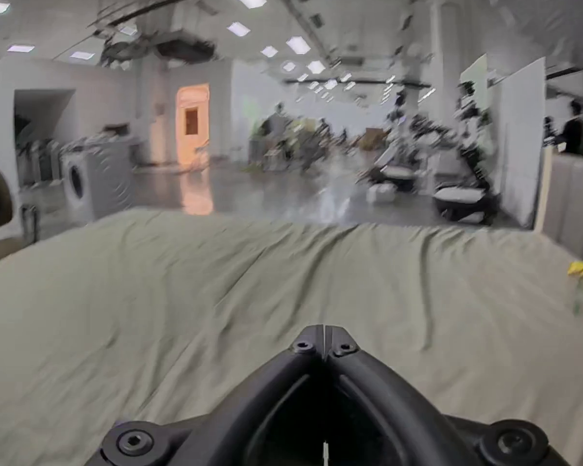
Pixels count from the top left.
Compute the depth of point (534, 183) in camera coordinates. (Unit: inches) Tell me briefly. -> The distance from the camera to point (534, 183) is 74 in.
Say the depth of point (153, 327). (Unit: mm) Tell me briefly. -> The camera is separated from point (153, 327) by 471 mm.
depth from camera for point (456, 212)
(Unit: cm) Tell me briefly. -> In camera coordinates, point (456, 212) has a depth of 244 cm.
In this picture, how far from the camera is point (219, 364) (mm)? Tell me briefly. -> From the lens, point (219, 364) is about 398 mm away.
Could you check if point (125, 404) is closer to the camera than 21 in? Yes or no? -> yes
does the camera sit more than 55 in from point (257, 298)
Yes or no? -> no
